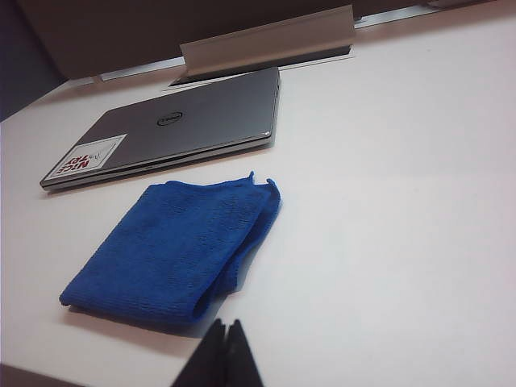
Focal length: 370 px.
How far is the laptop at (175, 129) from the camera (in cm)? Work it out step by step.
True span ≈ 32.4 cm
Edge pixels: (62, 158), (276, 104)
Apparent span = √((276 - 62)² + (158 - 104)²) = 221 px
Distance from the camera = focal length · true span / apparent span = 370 · 32.4 / 221 = 54.2 cm
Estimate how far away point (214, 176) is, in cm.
41.5
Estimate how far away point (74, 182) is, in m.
0.478
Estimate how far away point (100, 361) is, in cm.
25.2
